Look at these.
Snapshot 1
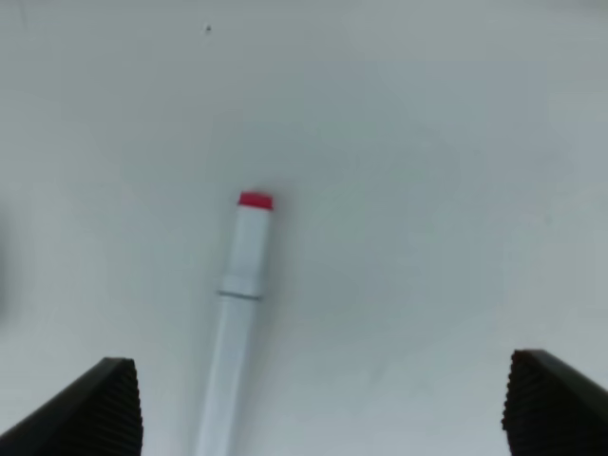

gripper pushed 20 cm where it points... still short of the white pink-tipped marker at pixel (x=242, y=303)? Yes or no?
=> no
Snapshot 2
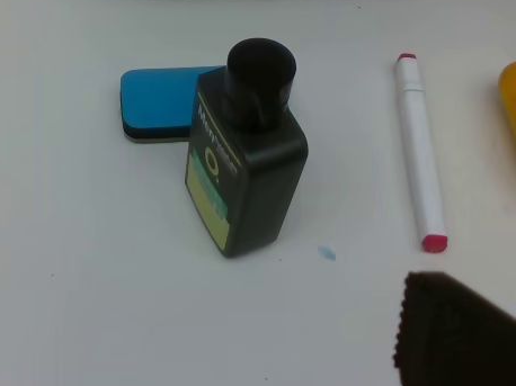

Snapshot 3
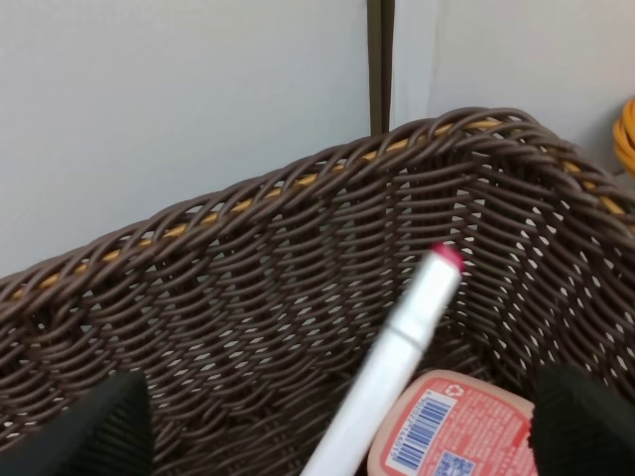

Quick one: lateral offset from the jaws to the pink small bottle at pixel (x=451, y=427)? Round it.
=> 4 cm to the right
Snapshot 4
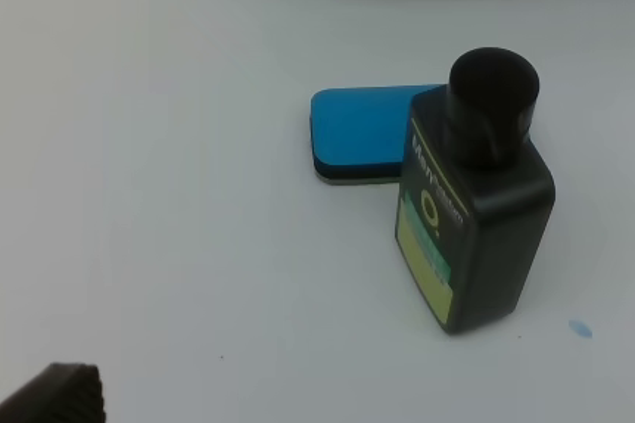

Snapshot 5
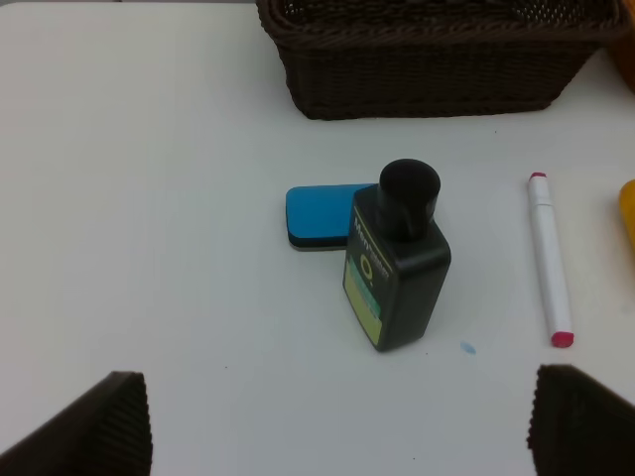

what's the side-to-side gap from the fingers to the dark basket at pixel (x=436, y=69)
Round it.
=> 9 cm to the right
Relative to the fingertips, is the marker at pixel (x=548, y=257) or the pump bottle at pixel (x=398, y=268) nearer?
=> the pump bottle
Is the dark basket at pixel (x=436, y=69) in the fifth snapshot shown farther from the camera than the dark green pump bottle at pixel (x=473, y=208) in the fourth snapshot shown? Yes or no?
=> yes
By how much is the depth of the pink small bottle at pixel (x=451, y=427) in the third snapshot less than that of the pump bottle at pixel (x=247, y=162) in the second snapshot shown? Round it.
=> 12 cm
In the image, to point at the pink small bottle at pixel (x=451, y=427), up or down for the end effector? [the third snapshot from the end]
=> down
